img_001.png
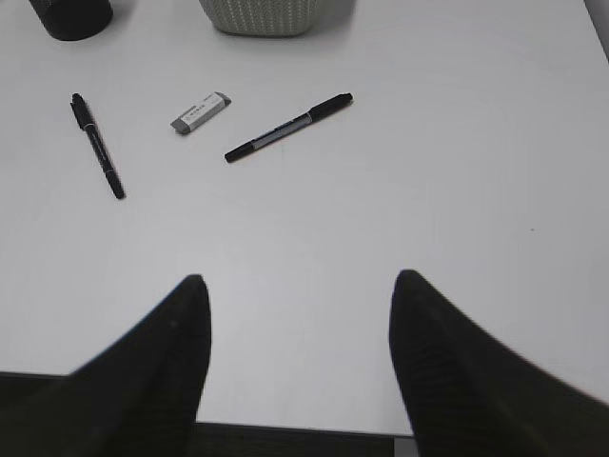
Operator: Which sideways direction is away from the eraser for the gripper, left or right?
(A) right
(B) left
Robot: A
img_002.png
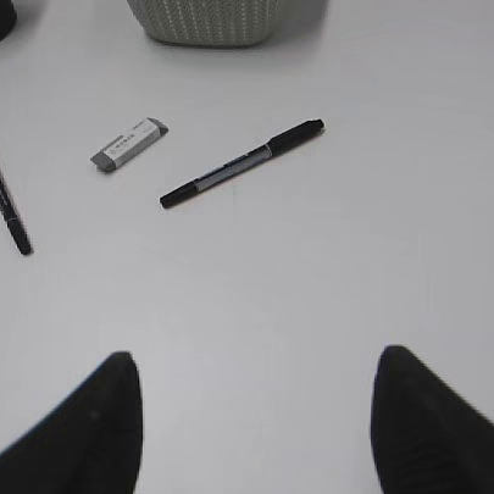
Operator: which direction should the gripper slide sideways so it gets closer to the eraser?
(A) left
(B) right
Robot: A
